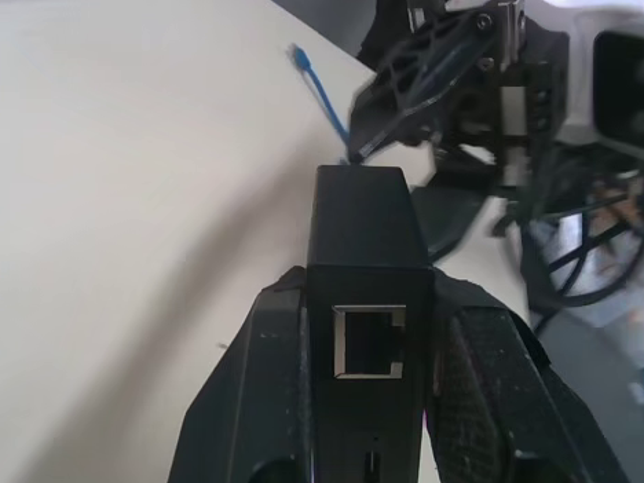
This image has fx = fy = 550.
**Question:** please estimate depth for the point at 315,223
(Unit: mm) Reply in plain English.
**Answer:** About 98 mm.

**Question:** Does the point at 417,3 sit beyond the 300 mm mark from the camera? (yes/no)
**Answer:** no

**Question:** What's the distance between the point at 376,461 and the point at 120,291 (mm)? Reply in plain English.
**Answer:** That's roughly 152 mm.

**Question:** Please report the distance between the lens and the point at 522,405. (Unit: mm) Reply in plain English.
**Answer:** The depth is 62 mm.

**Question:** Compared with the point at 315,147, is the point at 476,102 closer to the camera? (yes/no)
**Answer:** yes

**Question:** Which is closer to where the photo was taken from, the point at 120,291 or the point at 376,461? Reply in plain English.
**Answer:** The point at 376,461, I think.

